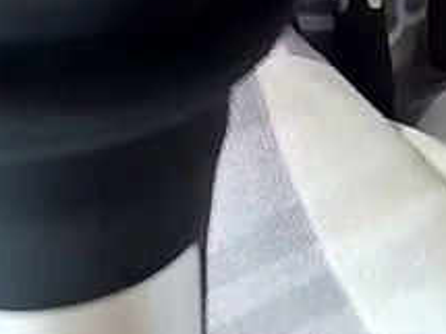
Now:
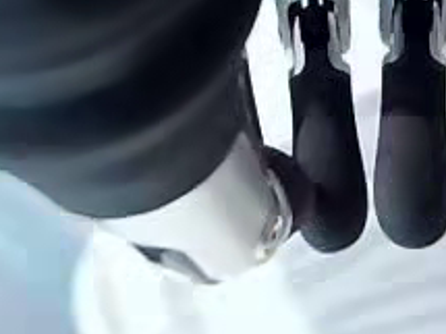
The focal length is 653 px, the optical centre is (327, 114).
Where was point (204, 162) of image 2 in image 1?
on the gripper
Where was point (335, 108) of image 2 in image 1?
moved
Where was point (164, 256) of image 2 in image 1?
on the gripper
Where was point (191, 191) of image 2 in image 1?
on the gripper
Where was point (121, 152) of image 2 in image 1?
on the gripper
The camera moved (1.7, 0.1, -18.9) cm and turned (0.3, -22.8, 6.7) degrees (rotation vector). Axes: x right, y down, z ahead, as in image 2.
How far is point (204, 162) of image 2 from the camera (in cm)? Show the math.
In image 1: it moves with the camera, so can't triangulate
Estimated depth ≈ 9.8 cm
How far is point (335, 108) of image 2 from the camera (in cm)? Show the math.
In image 1: it moved, so can't triangulate
Estimated depth ≈ 15.2 cm
